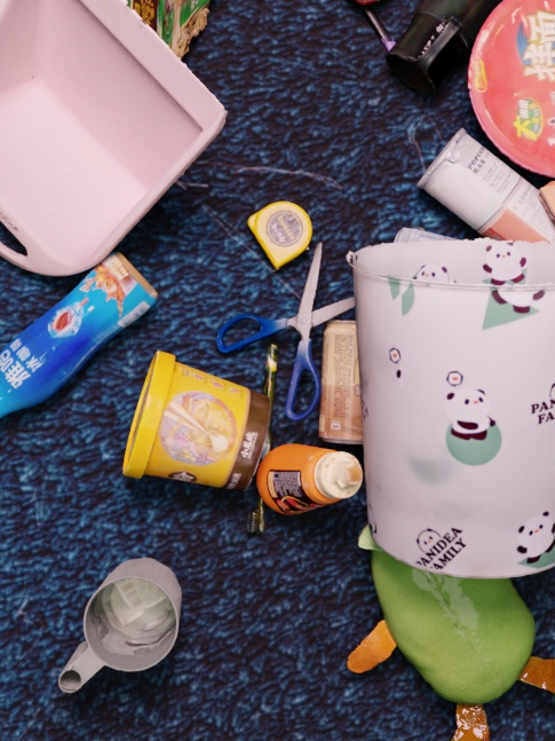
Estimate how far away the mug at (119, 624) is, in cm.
96.8
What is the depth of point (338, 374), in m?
0.98
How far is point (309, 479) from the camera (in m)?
0.93
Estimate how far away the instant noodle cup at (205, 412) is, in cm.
97.6
